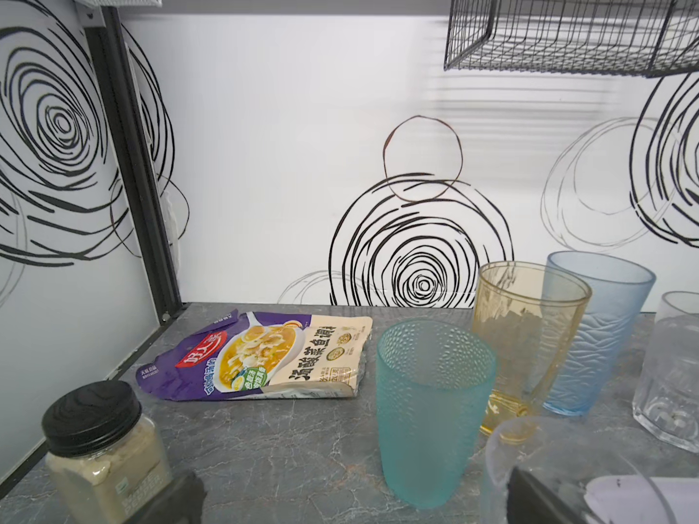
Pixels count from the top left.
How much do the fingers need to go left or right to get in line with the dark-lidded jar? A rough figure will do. 13 cm to the left
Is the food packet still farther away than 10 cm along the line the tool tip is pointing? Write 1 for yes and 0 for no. 1
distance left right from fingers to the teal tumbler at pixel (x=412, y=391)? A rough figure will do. 3 cm to the right
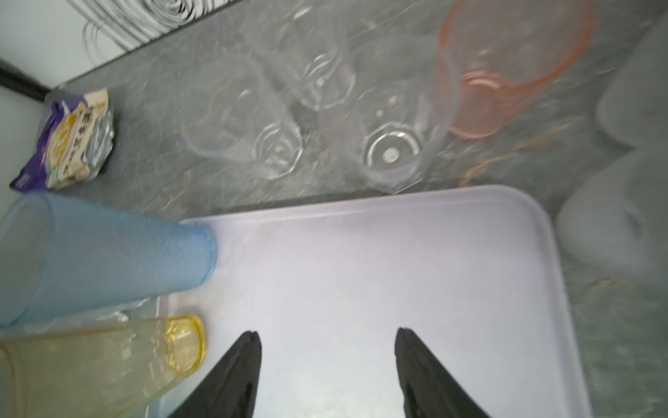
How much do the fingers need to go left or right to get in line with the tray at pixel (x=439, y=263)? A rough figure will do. 9 cm to the right
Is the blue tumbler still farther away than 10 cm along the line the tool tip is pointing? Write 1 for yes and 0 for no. 0
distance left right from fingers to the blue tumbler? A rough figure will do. 16 cm to the left
